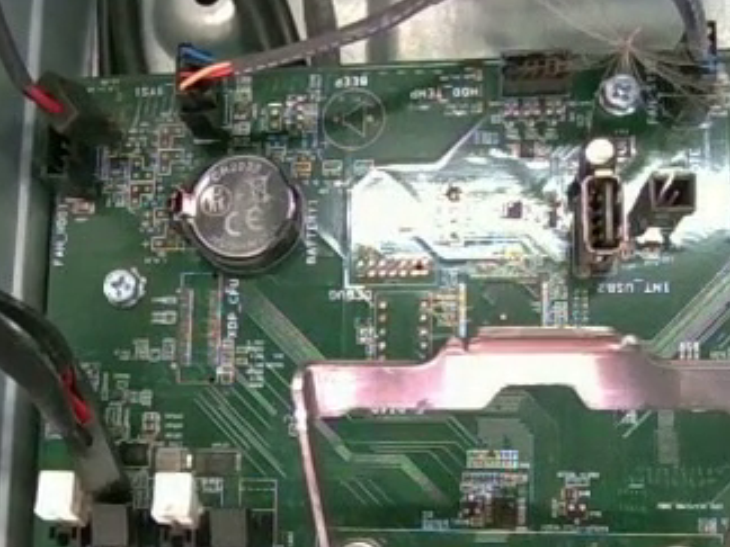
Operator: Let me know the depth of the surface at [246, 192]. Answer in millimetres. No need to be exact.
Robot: Depth: 168 mm.
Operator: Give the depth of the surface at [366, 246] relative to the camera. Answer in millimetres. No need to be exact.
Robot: About 170 mm from the camera.
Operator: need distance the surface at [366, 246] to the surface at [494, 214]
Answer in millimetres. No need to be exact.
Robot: About 25 mm, straight-line.
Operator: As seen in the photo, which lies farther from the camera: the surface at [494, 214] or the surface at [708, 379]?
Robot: The surface at [494, 214] sits farther back.
